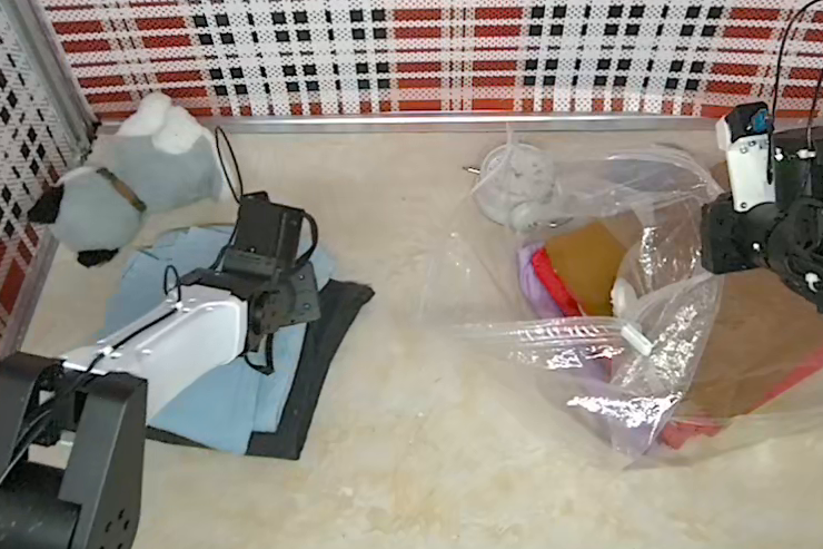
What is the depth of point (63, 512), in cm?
46.7
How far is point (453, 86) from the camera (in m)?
1.27
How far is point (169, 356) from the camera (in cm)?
56.9
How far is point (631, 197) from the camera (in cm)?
88.0
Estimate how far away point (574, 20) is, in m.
1.17
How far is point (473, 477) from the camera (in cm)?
89.8
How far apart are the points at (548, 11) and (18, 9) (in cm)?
71.5
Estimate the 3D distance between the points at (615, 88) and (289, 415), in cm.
70.8
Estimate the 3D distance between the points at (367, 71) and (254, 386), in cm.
53.6
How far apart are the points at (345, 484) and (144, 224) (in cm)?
46.7
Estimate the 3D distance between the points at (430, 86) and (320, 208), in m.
0.27
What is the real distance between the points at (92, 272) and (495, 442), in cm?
55.8
